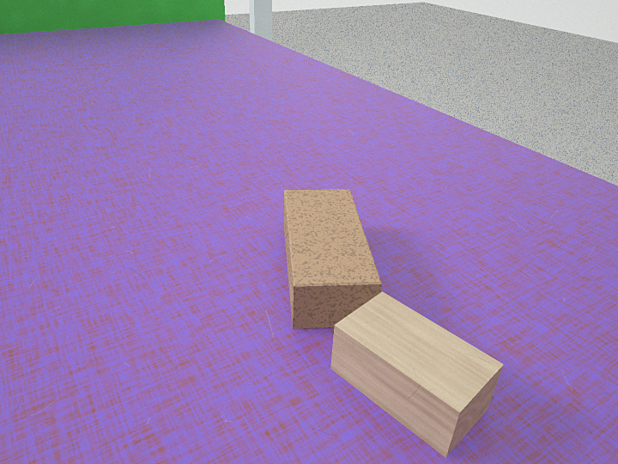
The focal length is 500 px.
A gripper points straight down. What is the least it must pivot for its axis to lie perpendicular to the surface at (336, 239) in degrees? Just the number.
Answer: 0
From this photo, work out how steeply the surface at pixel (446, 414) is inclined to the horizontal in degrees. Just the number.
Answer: 90
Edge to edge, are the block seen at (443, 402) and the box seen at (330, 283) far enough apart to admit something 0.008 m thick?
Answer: no
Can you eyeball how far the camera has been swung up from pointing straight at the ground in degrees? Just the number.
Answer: 57
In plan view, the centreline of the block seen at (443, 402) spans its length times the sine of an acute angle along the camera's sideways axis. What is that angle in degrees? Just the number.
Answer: 46
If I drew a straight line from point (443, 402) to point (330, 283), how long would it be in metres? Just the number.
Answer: 0.074
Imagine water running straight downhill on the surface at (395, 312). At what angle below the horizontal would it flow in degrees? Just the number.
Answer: 0
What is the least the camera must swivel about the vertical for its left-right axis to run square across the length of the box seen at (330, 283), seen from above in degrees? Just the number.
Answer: 6
